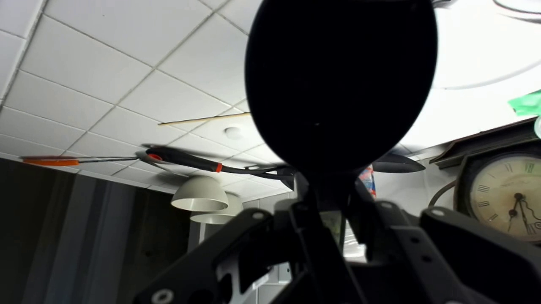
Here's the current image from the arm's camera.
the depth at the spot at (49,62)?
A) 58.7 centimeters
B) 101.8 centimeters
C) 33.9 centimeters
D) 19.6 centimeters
C
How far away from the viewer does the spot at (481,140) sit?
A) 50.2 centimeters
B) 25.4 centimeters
A
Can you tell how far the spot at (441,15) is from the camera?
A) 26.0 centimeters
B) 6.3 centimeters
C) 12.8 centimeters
A
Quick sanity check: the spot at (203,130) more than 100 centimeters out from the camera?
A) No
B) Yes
A
